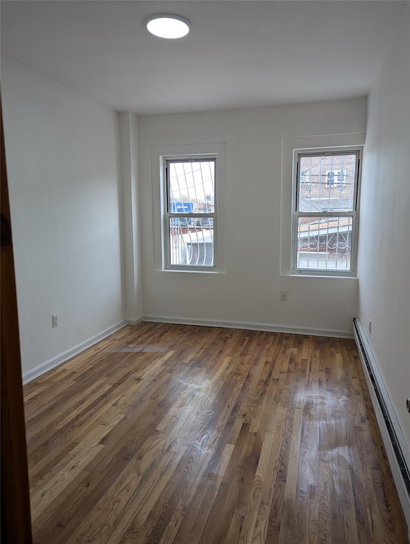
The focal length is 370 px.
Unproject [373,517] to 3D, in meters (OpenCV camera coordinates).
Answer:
(0.78, 1.13, 1.73)

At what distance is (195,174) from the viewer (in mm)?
4715

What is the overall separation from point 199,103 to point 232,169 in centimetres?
82

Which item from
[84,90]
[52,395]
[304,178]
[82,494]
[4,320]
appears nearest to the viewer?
[4,320]

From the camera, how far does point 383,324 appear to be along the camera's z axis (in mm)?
2678

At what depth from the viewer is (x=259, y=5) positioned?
219 centimetres

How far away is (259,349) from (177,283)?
1456mm

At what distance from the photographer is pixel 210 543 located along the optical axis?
161 cm

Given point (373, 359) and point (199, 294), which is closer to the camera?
point (373, 359)

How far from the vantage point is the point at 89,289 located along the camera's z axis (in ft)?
13.2

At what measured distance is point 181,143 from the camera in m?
4.59

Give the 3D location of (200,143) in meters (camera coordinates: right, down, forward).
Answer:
(-0.05, -1.56, 4.53)

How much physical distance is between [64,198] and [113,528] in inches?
111

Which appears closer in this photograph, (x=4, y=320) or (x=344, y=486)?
(x=4, y=320)

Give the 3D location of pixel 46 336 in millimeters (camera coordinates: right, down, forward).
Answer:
(-1443, 586, 3412)

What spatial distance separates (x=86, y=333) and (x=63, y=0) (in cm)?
295

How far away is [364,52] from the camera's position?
2852 millimetres

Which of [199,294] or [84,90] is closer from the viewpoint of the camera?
[84,90]

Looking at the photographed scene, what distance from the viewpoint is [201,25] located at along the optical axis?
7.92ft

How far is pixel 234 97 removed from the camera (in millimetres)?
3920

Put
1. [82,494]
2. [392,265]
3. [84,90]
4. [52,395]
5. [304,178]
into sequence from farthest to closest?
1. [304,178]
2. [84,90]
3. [52,395]
4. [392,265]
5. [82,494]

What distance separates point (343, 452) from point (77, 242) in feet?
9.76

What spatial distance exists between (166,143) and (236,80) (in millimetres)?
1449
